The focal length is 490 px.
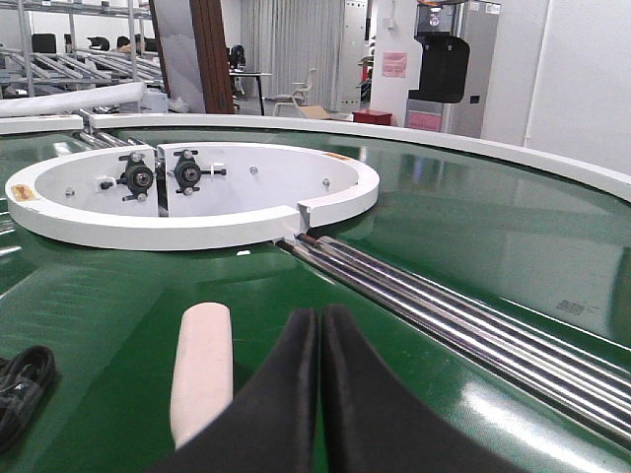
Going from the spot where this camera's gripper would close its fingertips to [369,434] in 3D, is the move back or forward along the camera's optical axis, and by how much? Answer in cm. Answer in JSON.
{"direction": "back", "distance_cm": 5.3}

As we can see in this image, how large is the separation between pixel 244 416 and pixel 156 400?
0.34 metres

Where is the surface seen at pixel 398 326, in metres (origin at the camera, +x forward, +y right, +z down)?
(0.493, 0.083, 0.108)

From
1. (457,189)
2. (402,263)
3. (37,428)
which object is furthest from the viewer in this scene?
(457,189)

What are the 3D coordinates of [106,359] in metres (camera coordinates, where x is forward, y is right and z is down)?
(0.423, -0.181, 0.120)

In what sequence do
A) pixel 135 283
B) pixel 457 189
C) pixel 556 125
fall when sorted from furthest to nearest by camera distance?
1. pixel 556 125
2. pixel 457 189
3. pixel 135 283

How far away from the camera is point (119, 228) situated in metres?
0.62

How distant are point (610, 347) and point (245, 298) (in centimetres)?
36.7

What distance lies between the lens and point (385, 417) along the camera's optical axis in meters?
0.07

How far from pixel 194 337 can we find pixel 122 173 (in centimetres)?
77.3

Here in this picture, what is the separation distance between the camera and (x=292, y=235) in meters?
0.70

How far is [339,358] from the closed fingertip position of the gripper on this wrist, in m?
0.03

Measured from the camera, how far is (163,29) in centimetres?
222.5

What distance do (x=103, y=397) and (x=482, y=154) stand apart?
1.24 m

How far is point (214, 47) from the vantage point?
201.4cm

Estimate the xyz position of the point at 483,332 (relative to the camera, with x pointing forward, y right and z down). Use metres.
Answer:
(0.489, 0.166, 0.113)

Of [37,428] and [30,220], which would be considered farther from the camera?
[30,220]

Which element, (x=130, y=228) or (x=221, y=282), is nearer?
(x=221, y=282)

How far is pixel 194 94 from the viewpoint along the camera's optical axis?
7.069ft

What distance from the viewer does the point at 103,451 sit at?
0.33 m

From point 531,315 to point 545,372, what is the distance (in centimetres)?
10.6

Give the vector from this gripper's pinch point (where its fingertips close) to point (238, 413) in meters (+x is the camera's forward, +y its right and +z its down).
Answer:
(-0.047, -0.012, -0.001)

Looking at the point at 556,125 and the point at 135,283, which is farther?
the point at 556,125

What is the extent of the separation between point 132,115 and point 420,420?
1.68 metres

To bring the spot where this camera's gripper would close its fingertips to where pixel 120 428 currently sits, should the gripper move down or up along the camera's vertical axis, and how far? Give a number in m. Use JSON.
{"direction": "down", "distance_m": 0.118}

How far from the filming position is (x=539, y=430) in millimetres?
363

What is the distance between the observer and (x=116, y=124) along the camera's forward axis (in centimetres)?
153.3
